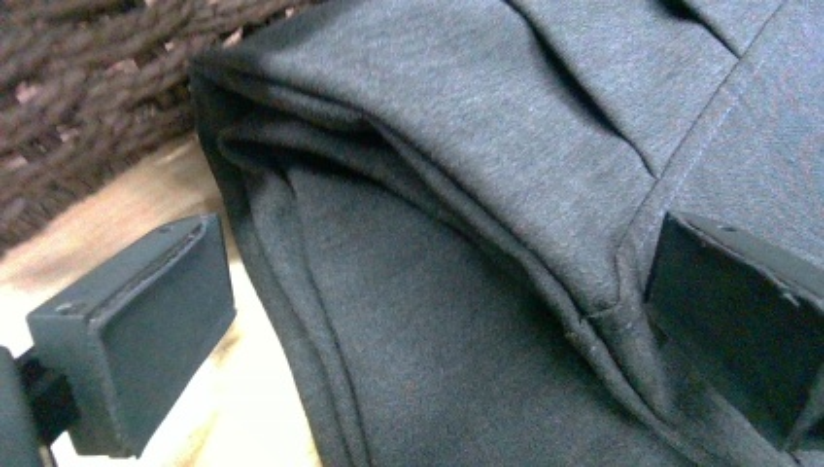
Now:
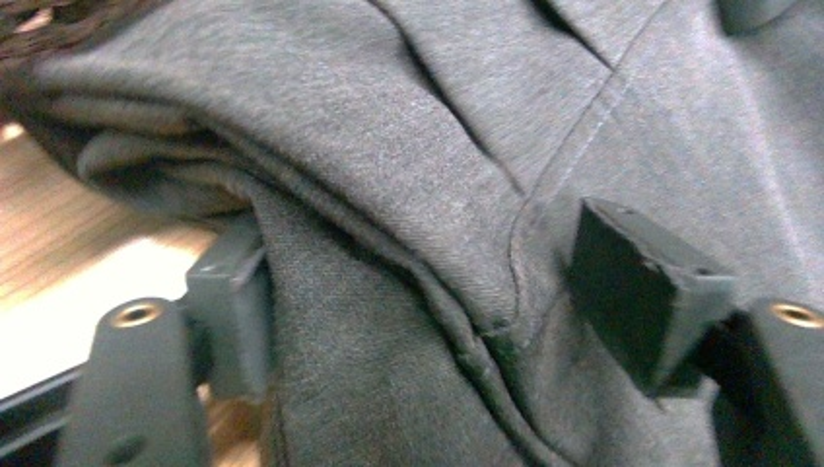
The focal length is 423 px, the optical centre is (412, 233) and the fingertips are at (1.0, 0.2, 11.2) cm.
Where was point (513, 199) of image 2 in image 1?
[642, 180]
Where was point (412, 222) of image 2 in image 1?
[528, 219]
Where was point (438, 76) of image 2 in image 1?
[568, 62]
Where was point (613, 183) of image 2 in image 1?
[746, 166]
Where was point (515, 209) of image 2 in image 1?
[643, 192]
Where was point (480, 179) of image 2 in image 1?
[595, 173]
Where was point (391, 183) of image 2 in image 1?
[513, 184]
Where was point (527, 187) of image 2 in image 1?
[658, 168]
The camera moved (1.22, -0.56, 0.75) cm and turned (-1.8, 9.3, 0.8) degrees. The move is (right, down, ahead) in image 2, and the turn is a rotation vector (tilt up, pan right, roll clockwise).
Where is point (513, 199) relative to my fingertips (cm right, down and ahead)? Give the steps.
In image 1: (642, 180)
Lens distortion: small
Without the rotation = (642, 180) rotated by (1.8, -9.3, -0.8) degrees = (560, 168)
Parallax in x = 560 - 513 = 47 px
Pixels from centre = 560 - 412 = 148 px
Depth = (focal length * move right - pixels from centre * move ahead) / parallax = (423 * 1.22 - 148 * 0.75) / 47 = (516.06 - 111) / 47 = 405.06 / 47 = 8.6 cm
Right of the camera = (x - centre x) * depth / focal length = (513 - 412) * 8.6 / 423 = 2.1 cm
Down from the camera = (y - centre y) * depth / focal length = (199 - 233) * 8.6 / 423 = -0.7 cm
Offset = (right, down, depth) - fingertips = (2.1, -0.7, 8.6) - (1.0, 0.2, 11.2) = (1.1, -0.9, -2.6) cm
If I closed now, would that point be between the fingertips? maybe
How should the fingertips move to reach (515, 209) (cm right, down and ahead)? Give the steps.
In image 1: (643, 192)
Lens distortion: small
Without the rotation = (643, 192) rotated by (1.8, -9.3, -0.8) degrees = (560, 179)
Parallax in x = 560 - 515 = 45 px
Pixels from centre = 560 - 412 = 148 px
Depth = (focal length * move right - pixels from centre * move ahead) / parallax = (423 * 1.22 - 148 * 0.75) / 45 = (516.06 - 111) / 45 = 405.06 / 45 = 9.0 cm
Right of the camera = (x - centre x) * depth / focal length = (515 - 412) * 9.0 / 423 = 2.2 cm
Down from the camera = (y - centre y) * depth / focal length = (209 - 233) * 9.0 / 423 = -0.5 cm
Offset = (right, down, depth) - fingertips = (2.2, -0.5, 9.0) - (1.0, 0.2, 11.2) = (1.2, -0.7, -2.2) cm
If I closed now, would that point be between the fingertips? maybe
